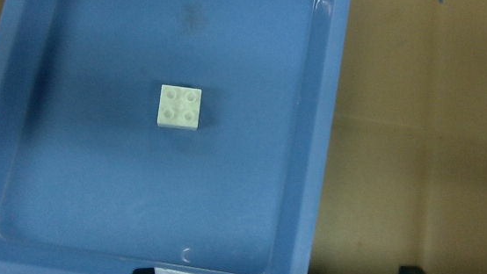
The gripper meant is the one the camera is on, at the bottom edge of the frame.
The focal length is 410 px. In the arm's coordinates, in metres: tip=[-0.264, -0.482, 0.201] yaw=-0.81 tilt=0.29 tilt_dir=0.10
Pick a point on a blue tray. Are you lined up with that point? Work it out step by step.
Blue tray: pixel (226, 6)
Spot straight below the gripper: (223, 218)
Error right in the picture ≈ 0.004 m
Error up in the picture ≈ 0.192 m
Picture right, in the arm's axes = (cos(yaw), sin(yaw)) = (cos(-0.81), sin(-0.81)) = (0.689, -0.724)
Picture up, in the arm's axes = (-sin(yaw), cos(yaw)) = (0.724, 0.689)
Move = error right × picture right + error up × picture up = 0.004 × (0.689, -0.724) + 0.192 × (0.724, 0.689) = (0.142, 0.129) m
Goal = tip + move = (-0.264, -0.482) + (0.142, 0.129) = (-0.122, -0.353) m
Distance to move = √(0.142² + 0.129²) = 0.192 m
Lined up (within 0.02 m)? 0.192 ≥ 0.02, so no
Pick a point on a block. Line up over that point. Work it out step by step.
Block: pixel (179, 103)
Spot straight below the gripper: (223, 218)
Error right in the picture ≈ -0.038 m
Error up in the picture ≈ 0.098 m
Picture right, in the arm's axes = (cos(yaw), sin(yaw)) = (cos(-0.81), sin(-0.81)) = (0.689, -0.724)
Picture up, in the arm's axes = (-sin(yaw), cos(yaw)) = (0.724, 0.689)
Move = error right × picture right + error up × picture up = -0.038 × (0.689, -0.724) + 0.098 × (0.724, 0.689) = (0.045, 0.095) m
Goal = tip + move = (-0.264, -0.482) + (0.045, 0.095) = (-0.219, -0.387) m
Distance to move = √(0.045² + 0.095²) = 0.105 m
Lined up to begin with (within 0.02 m)? 0.105 ≥ 0.02, so no
